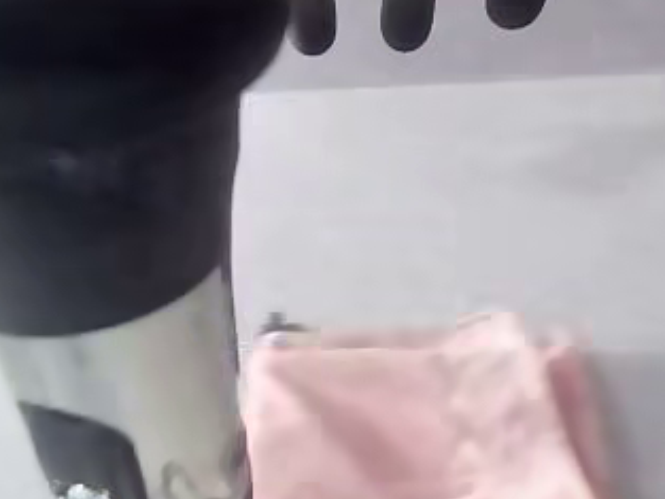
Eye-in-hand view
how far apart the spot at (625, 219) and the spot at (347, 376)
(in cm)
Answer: approx 42.4 centimeters
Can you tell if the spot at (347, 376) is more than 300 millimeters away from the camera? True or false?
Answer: True
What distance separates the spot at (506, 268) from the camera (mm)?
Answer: The camera is 805 millimeters from the spot at (506, 268).
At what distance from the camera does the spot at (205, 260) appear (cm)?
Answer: Roughly 7.0 centimeters from the viewpoint.
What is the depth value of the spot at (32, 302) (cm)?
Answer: Roughly 6.3 centimeters.
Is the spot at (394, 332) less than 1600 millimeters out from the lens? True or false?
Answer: True
